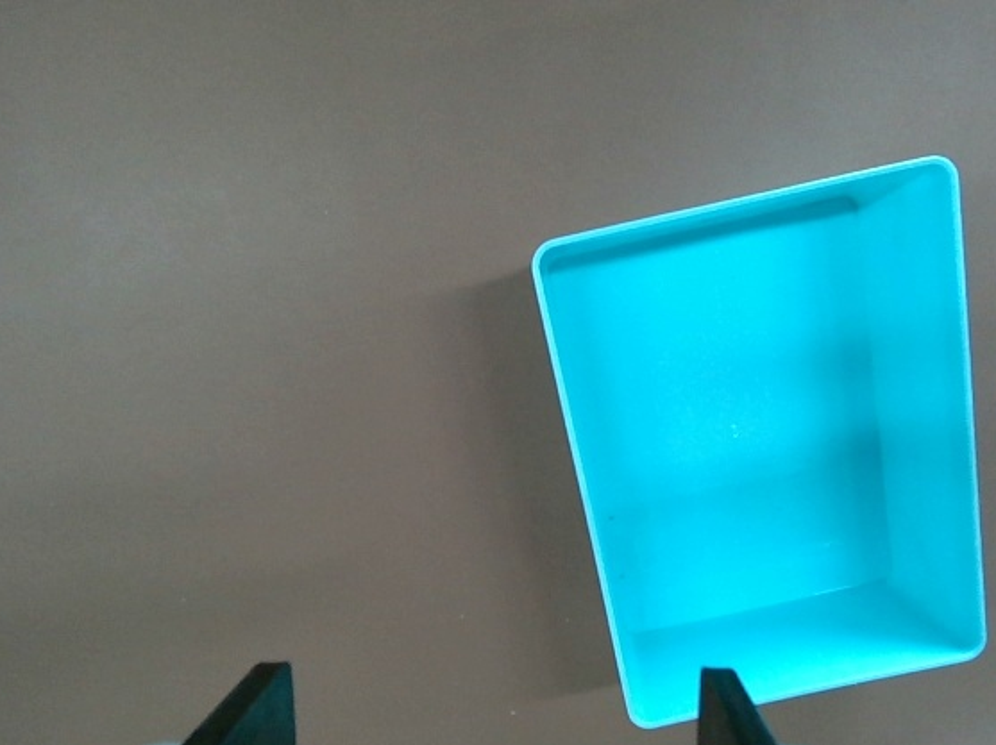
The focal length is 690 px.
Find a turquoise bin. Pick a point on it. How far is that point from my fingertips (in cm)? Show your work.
Where the fingertips would meet: at (502, 683), depth ≈ 16.4 cm
Turquoise bin: at (760, 352), depth ≈ 49.8 cm
Ahead = object depth − fingertip depth = 49.8 − 16.4 = 33.4 cm
Right of the fingertips ≈ 16.4 cm
Down from the fingertips ≈ -11.7 cm
Distance = √(ahead² + right² + down²) = √(33.4² + 16.4² + (-11.7)²) = 39.0 cm
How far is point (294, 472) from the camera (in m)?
0.508
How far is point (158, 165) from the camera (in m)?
0.456
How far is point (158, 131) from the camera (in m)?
0.451
